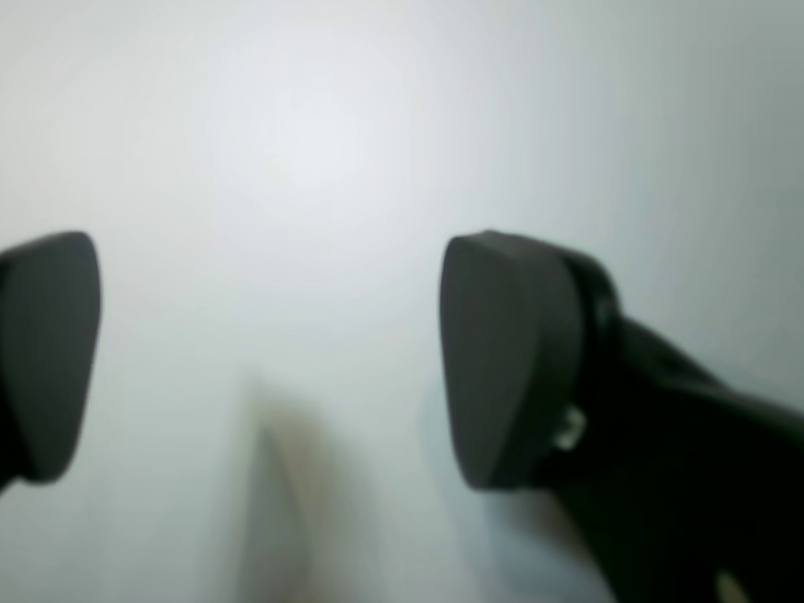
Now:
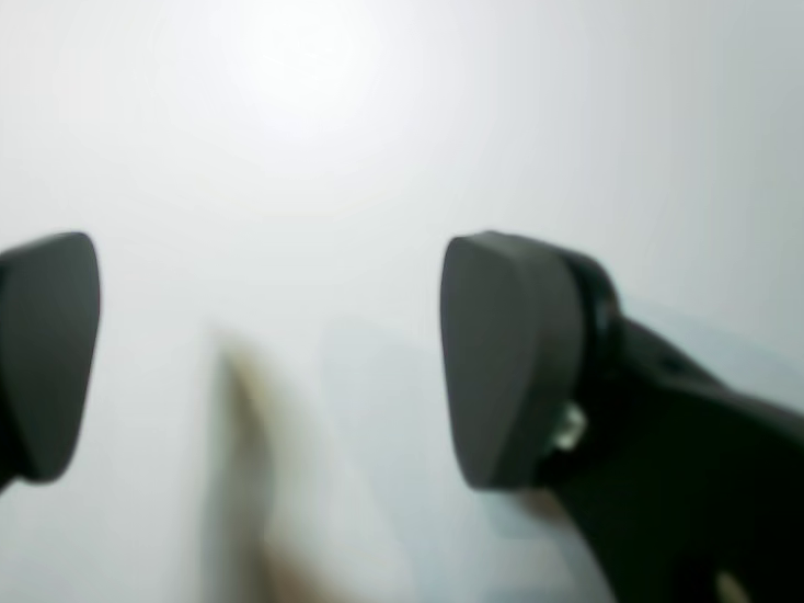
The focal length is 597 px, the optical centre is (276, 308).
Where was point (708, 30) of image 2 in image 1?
[674, 270]
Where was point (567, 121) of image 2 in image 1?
hidden
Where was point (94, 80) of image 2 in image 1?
[153, 260]
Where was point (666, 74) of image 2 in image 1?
[641, 302]
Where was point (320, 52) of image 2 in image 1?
[349, 256]
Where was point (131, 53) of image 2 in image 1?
[187, 241]
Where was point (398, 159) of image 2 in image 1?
[414, 352]
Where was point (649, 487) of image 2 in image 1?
on the gripper
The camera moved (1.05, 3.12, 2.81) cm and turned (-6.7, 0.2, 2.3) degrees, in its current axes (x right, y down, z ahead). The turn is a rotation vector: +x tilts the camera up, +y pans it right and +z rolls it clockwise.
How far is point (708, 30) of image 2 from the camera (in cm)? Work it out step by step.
In image 1: (674, 270)
Lens distortion: small
Corrected for the turn = (674, 270) rotated by (6.7, -0.2, -2.3) degrees = (674, 183)
Shift in y = 183 − 30 = 153 px
Pixels from centre = 183 − 308 = -125 px
Depth = (focal length × move down − pixels from centre × move ahead) / shift = (597 × 3.12 − (-125) × 2.81) / 153 = (1862.64 − (-351.25)) / 153 = 2213.89 / 153 = 14.5 cm
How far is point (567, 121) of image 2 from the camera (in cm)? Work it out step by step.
In image 1: hidden, so can't triangulate
Depth ≈ 15.3 cm
